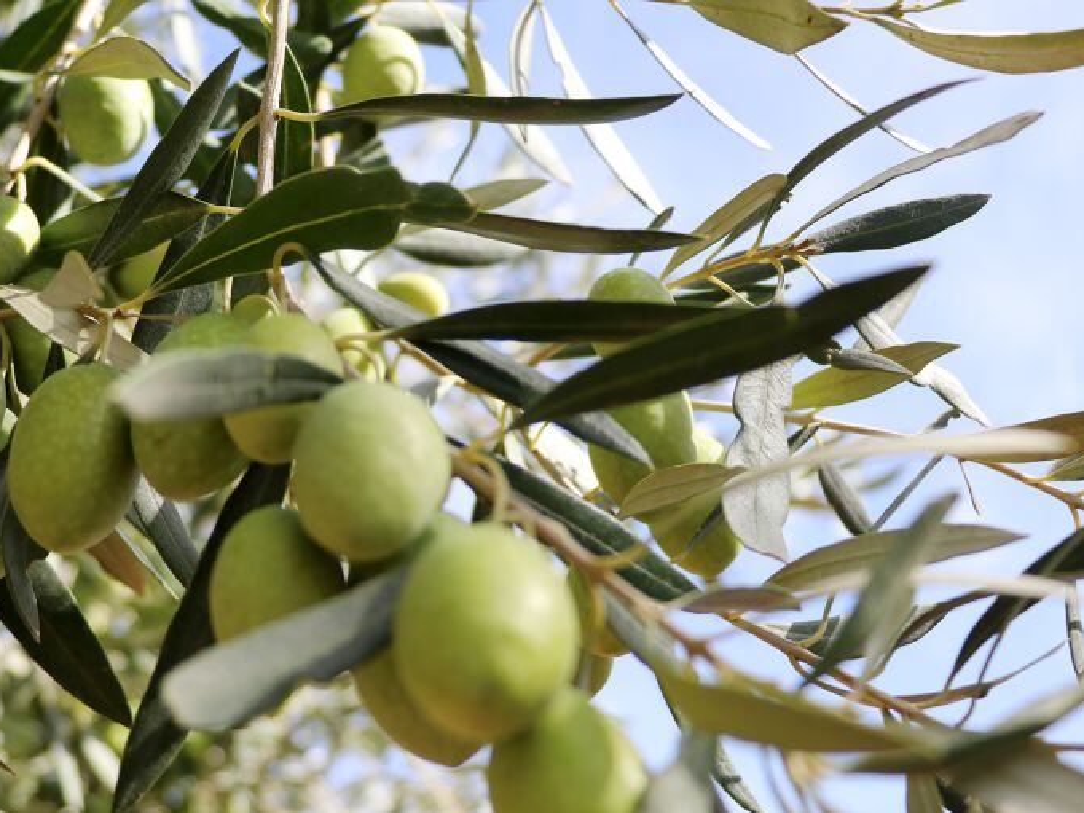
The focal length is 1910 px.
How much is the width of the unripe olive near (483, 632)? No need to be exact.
Best guess: 2 centimeters.
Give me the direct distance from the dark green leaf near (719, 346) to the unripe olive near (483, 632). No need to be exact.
The distance is about 6 centimeters.
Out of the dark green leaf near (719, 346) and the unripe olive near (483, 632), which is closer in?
The unripe olive sits closer.
